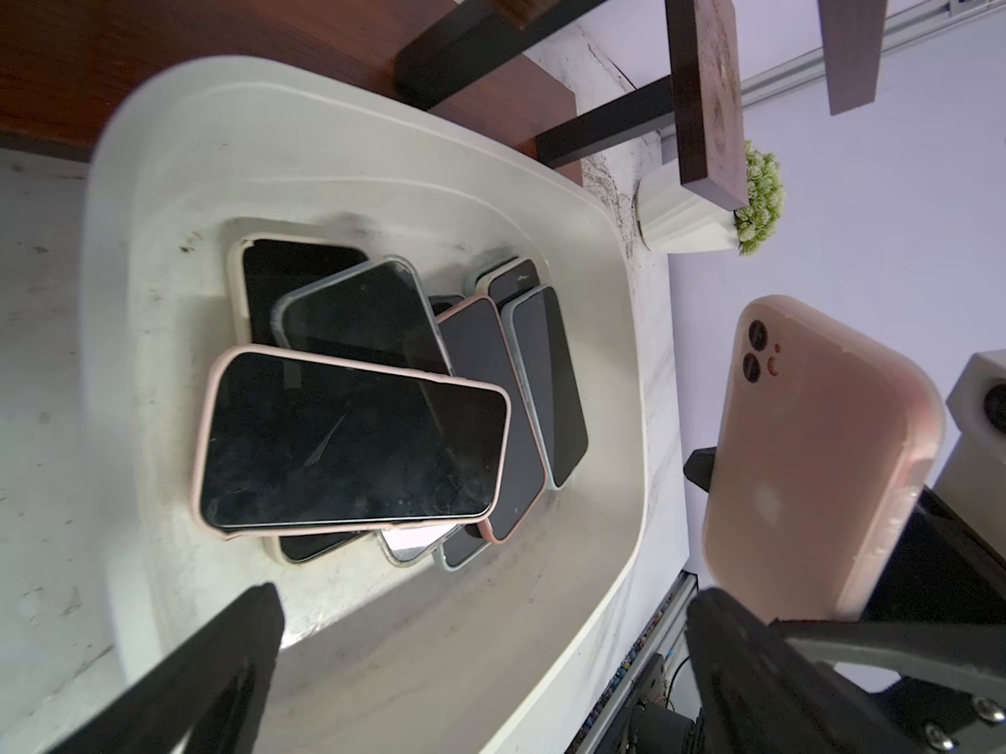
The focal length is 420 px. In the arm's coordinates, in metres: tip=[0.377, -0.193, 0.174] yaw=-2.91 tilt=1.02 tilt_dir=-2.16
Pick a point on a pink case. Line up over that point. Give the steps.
Pink case: at (233, 352)
Spot straight below the gripper: (247, 529)
Error right in the image ≈ -0.013 m
Error up in the image ≈ 0.070 m
Image right, in the arm's axes = (cos(yaw), sin(yaw)) = (cos(-2.91), sin(-2.91)) = (-0.973, -0.230)
Image up, in the arm's axes = (-sin(yaw), cos(yaw)) = (0.230, -0.973)
Move = error right × image right + error up × image up = -0.013 × (-0.973, -0.230) + 0.070 × (0.230, -0.973) = (0.029, -0.065) m
Target = tip + move = (0.377, -0.193) + (0.029, -0.065) = (0.406, -0.258) m
Distance to move = √(0.029² + (-0.065)²) = 0.071 m
Lined up to begin with (within 0.02 m)? 0.071 ≥ 0.02, so no
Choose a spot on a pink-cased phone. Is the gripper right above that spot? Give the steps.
Pink-cased phone: at (833, 415)
Spot straight below the gripper: (247, 529)
Error right in the image ≈ 0.107 m
Error up in the image ≈ 0.043 m
Image right, in the arm's axes = (cos(yaw), sin(yaw)) = (cos(-2.91), sin(-2.91)) = (-0.973, -0.230)
Image up, in the arm's axes = (-sin(yaw), cos(yaw)) = (0.230, -0.973)
Move = error right × image right + error up × image up = 0.107 × (-0.973, -0.230) + 0.043 × (0.230, -0.973) = (-0.094, -0.066) m
Target = tip + move = (0.377, -0.193) + (-0.094, -0.066) = (0.283, -0.259) m
Distance to move = √((-0.094)² + (-0.066)²) = 0.115 m
Lined up (within 0.02 m)? 0.115 ≥ 0.02, so no
